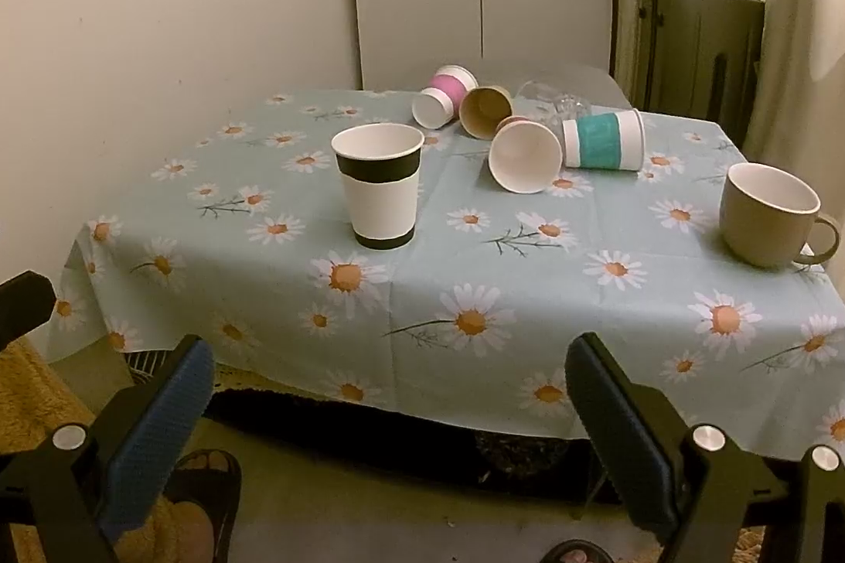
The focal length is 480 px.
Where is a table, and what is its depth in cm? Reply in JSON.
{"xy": [778, 365], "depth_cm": 27.2}
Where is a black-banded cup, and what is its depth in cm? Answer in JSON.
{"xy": [379, 185], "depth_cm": 36.6}
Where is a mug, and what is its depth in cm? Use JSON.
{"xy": [768, 214], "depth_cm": 29.4}
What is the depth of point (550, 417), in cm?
36.7
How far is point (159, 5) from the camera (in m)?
0.89
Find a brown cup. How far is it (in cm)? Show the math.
Location: (485, 112)
Edge pixels: (463, 130), (505, 90)
Apparent span = √((505 - 463)² + (130 - 90)²) = 58 px
Physical span ≈ 7.6 cm
Distance = focal length × physical span / apparent span = 480 × 7.6 / 58 = 62.9 cm
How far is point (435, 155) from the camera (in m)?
0.57
